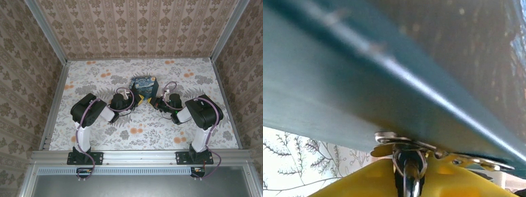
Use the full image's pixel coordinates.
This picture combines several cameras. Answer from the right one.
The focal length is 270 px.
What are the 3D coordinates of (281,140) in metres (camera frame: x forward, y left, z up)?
(0.135, 0.056, -0.020)

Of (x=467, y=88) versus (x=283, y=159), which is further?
(x=283, y=159)

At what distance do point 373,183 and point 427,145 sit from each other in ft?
0.061

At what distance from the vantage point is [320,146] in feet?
0.574

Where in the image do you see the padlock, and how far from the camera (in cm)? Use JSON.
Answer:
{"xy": [409, 173], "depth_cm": 7.5}

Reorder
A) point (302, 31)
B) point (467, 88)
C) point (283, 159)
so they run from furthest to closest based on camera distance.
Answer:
point (283, 159) → point (467, 88) → point (302, 31)

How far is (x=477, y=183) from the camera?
7.3 centimetres

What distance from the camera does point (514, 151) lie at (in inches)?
3.11

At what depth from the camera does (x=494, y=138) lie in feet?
0.219

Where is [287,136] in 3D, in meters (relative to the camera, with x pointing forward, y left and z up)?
(0.139, 0.055, -0.019)

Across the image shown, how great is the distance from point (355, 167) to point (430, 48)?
8.33 inches

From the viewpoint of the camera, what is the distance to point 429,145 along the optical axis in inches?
3.12

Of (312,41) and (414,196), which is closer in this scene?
(312,41)

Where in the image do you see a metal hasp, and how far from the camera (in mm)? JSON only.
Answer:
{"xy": [391, 139], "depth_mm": 77}

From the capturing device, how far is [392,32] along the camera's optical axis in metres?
0.035

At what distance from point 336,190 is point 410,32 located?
0.170 feet

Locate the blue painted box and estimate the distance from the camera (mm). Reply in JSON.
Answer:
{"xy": [388, 13], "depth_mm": 34}

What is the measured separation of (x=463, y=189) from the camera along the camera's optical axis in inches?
2.86

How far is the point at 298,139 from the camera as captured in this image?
0.492ft

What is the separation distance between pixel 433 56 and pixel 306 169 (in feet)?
0.460
